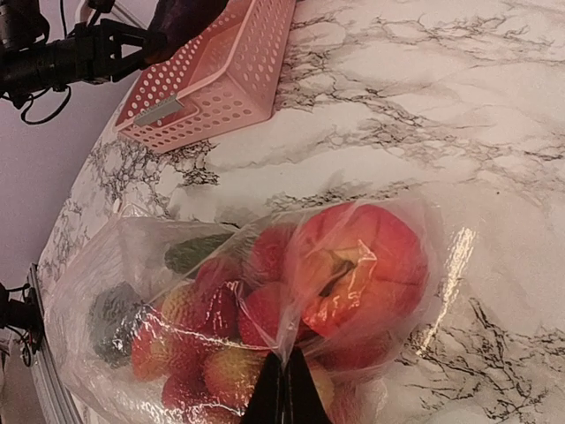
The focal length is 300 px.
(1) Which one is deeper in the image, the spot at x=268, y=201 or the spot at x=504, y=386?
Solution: spot at x=268, y=201
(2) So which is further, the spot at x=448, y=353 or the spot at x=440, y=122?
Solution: spot at x=440, y=122
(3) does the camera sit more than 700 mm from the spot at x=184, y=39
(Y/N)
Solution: N.
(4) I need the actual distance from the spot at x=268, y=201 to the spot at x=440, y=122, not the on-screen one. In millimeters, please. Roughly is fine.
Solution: 158
